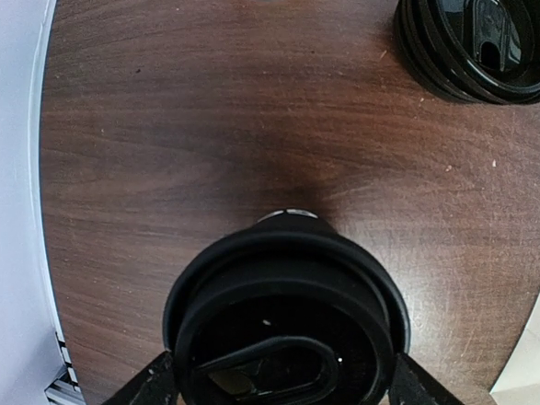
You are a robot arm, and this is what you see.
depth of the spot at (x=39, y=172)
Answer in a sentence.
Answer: Relative to the camera, the spot at (x=39, y=172) sits at a depth of 22.3 centimetres.
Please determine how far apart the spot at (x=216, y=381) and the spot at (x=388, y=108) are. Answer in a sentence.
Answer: In the real scene, the spot at (x=216, y=381) and the spot at (x=388, y=108) are separated by 18.1 centimetres, point to point.
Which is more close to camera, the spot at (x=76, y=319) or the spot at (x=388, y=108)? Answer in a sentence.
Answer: From the camera's viewpoint, the closer of the spot at (x=76, y=319) and the spot at (x=388, y=108) is the spot at (x=388, y=108).
